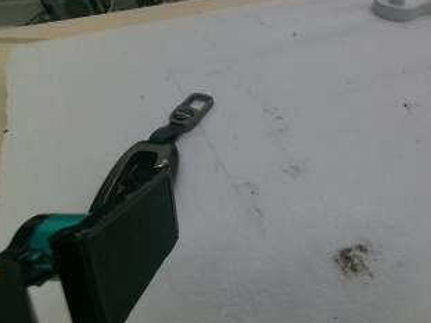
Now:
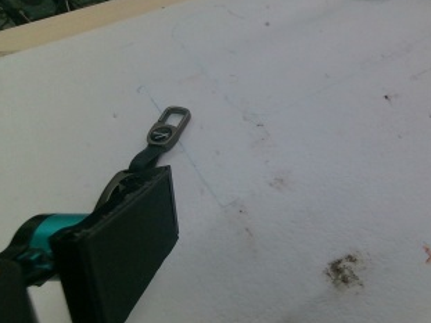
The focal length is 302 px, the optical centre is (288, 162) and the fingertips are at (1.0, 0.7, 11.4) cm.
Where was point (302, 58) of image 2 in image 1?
[326, 65]
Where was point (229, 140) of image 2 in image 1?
[248, 128]
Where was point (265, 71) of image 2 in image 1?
[289, 72]
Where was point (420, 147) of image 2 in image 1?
out of view
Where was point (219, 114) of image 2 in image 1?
[241, 104]
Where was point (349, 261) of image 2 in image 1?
[360, 250]
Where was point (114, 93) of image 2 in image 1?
[143, 78]
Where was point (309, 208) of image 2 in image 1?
[322, 197]
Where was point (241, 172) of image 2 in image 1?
[257, 157]
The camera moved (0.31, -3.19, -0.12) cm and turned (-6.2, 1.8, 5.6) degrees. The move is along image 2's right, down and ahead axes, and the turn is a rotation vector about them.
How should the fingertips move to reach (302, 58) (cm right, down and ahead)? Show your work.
Same point in image 1: (326, 65)
Lens distortion: small
Corrected for the turn = (326, 65) rotated by (6.2, -1.8, -5.6) degrees = (306, 25)
Shift in y = 25 − 58 = -33 px
Pixels from centre = 25 − 162 = -137 px
Depth = (focal length × move down − pixels from centre × move ahead) / shift = (302 × (-3.19) − (-137) × (-0.12)) / (-33) = (-963.38 − 16.44) / (-33) = -979.82 / (-33) = 29.7 cm
Right of the camera = (x − centre x) × depth / focal length = (302 − 288) × 29.7 / 302 = 1.4 cm
Down from the camera = (y − centre y) × depth / focal length = (58 − 162) × 29.7 / 302 = -10.2 cm
From the fingertips = (right, down, depth) − fingertips = (1.4, -10.2, 29.7) − (1.0, 0.7, 11.4) = (0.4, -10.9, 18.3) cm
If I closed now, would that point be between the fingertips? no
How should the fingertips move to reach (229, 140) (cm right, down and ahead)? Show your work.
Same point in image 1: (248, 128)
Lens distortion: small
Corrected for the turn = (248, 128) rotated by (6.2, -1.8, -5.6) degrees = (233, 99)
Shift in y = 99 − 140 = -41 px
Pixels from centre = 99 − 162 = -63 px
Depth = (focal length × move down − pixels from centre × move ahead) / shift = (302 × (-3.19) − (-63) × (-0.12)) / (-41) = (-963.38 − 7.56) / (-41) = -970.94 / (-41) = 23.7 cm
Right of the camera = (x − centre x) × depth / focal length = (229 − 288) × 23.7 / 302 = -4.6 cm
Down from the camera = (y − centre y) × depth / focal length = (140 − 162) × 23.7 / 302 = -1.7 cm
From the fingertips = (right, down, depth) − fingertips = (-4.6, -1.7, 23.7) − (1.0, 0.7, 11.4) = (-5.6, -2.4, 12.3) cm
If I closed now, would that point be between the fingertips? no
